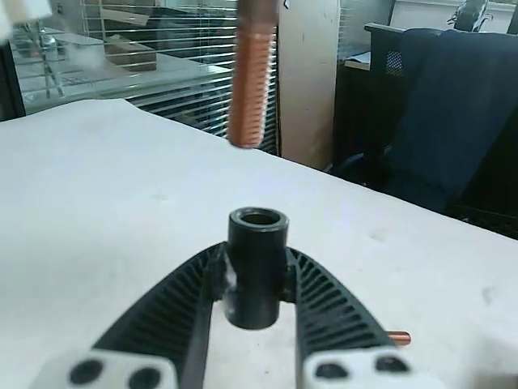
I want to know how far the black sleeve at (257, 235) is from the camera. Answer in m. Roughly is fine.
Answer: I'd say 0.11 meters.
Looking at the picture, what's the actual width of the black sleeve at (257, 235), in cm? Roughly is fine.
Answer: Maybe 2 centimeters.
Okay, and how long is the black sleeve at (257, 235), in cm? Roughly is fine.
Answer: About 4 centimeters.
